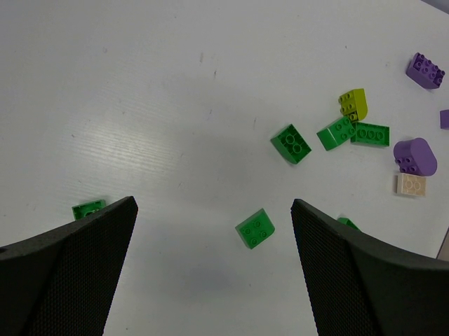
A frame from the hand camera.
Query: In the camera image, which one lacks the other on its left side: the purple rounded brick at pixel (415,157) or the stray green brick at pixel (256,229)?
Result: the stray green brick
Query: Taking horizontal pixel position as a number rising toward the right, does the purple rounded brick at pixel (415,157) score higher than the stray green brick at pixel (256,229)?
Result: yes
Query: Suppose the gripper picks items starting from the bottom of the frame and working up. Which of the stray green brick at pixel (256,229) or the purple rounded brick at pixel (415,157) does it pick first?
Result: the stray green brick
